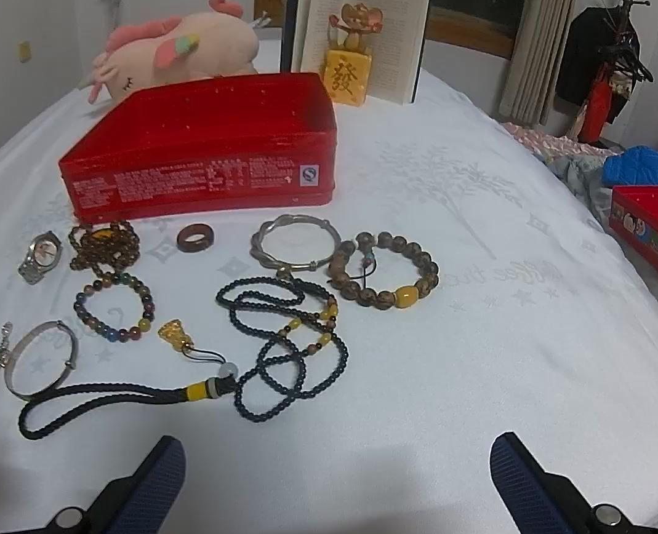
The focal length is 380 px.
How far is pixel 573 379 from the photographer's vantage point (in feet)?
0.67

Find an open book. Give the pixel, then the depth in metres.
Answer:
[400, 41], 0.534 metres

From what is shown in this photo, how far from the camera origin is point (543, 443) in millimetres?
170

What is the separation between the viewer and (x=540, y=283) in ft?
0.89

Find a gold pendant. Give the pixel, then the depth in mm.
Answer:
(175,335), 212 mm

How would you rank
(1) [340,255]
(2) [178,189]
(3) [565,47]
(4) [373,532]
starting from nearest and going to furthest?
1. (4) [373,532]
2. (1) [340,255]
3. (2) [178,189]
4. (3) [565,47]

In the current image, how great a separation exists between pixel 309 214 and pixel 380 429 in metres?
0.19

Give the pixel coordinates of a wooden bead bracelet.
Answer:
[387,273]

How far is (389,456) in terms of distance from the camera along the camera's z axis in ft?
0.54

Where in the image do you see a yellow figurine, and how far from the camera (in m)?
(347, 73), 0.545 m

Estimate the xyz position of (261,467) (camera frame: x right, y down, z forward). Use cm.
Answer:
(-3.3, 9.3, 15.8)

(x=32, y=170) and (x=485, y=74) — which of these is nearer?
(x=32, y=170)

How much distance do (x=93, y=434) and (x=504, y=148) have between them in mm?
571

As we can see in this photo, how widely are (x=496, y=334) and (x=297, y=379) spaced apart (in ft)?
0.43

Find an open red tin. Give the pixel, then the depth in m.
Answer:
[208, 156], 0.283 m

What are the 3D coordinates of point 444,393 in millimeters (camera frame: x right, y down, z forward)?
(64, 68, 193)

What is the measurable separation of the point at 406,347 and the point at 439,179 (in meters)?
0.23

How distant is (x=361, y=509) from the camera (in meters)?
0.14

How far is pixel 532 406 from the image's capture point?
0.19 metres

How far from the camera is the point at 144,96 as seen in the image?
17.03 inches

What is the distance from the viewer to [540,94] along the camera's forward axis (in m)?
1.87

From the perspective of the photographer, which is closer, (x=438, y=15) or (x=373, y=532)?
(x=373, y=532)
